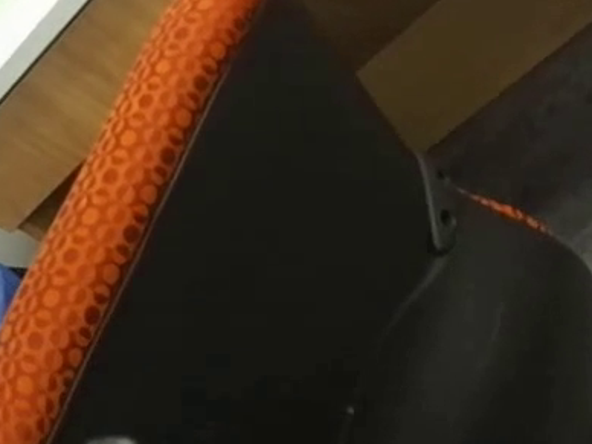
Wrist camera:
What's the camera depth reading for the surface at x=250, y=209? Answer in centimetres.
77.0 cm
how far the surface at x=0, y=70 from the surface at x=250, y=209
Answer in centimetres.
71.3 cm
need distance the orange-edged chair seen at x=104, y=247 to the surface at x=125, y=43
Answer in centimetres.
70.7 cm
